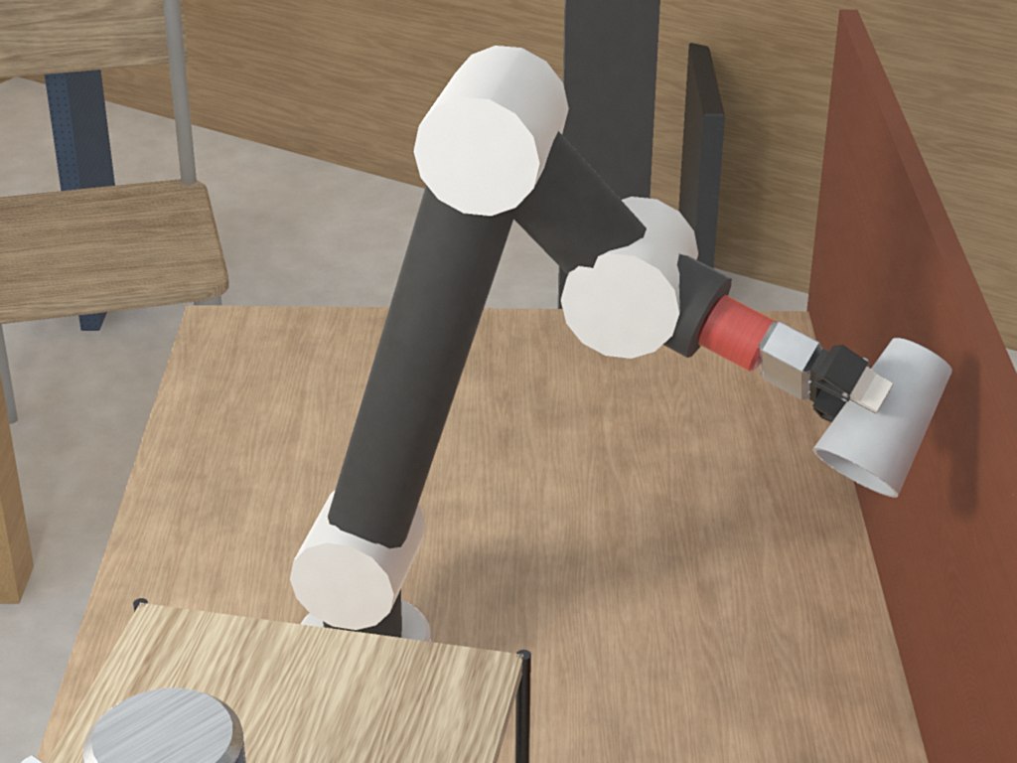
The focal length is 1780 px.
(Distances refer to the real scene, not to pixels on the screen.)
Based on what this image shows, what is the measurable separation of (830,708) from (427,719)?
70.4 centimetres

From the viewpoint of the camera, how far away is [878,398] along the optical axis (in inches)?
50.70

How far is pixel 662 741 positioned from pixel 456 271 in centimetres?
46.3

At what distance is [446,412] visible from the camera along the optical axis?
1.418m

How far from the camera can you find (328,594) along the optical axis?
1.493 m

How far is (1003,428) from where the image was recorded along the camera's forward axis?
1.265 m

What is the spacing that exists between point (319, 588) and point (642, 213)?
417mm

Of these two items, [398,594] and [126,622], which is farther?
[126,622]

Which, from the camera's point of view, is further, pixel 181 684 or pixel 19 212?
pixel 19 212

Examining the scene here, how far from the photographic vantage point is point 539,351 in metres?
2.048

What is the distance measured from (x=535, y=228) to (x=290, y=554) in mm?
548

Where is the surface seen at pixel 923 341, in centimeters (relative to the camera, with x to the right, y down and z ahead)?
(35.5, -3.4, 152.1)

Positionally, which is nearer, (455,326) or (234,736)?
(234,736)

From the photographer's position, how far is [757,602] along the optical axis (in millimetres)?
1665

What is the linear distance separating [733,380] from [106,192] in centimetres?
158.1

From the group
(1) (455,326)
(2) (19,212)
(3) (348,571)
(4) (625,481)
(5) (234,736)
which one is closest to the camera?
(5) (234,736)

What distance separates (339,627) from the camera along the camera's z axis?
153.1 cm

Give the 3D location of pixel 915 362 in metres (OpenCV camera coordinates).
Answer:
(0.299, -0.014, 1.310)

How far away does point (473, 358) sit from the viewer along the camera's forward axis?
2.034 metres

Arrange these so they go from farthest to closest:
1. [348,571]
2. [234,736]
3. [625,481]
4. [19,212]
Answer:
[19,212], [625,481], [348,571], [234,736]

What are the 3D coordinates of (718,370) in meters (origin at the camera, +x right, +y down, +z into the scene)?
(0.238, -0.013, 2.015)

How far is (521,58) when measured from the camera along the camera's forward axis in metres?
1.289

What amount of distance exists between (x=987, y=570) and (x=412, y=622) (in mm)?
524
